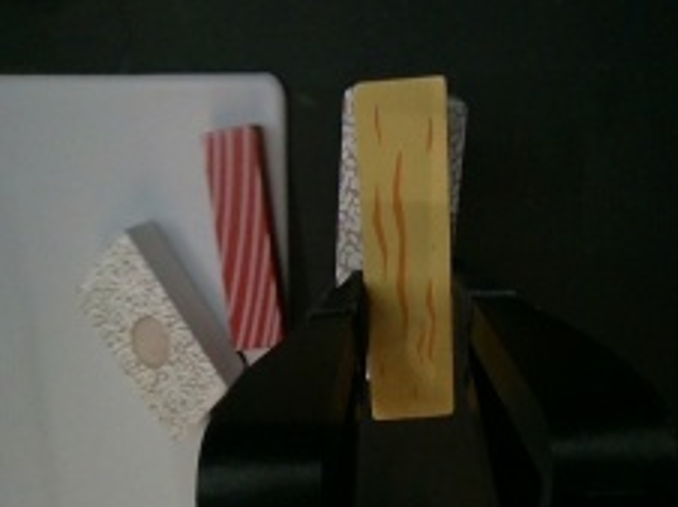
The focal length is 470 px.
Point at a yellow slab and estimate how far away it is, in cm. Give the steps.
Position in the image: (403, 241)
Endpoints: (363, 250), (449, 247)
Apparent size = √((449 - 363)² + (250 - 247)²) = 86 px
Physical size ≈ 2.4 cm
Distance = focal length × physical size / apparent size = 470 × 2.4 / 86 = 13.1 cm
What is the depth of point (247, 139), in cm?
21.2
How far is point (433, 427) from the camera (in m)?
0.248
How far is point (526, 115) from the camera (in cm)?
21.7
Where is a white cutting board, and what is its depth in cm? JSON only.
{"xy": [97, 502], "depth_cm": 26.1}
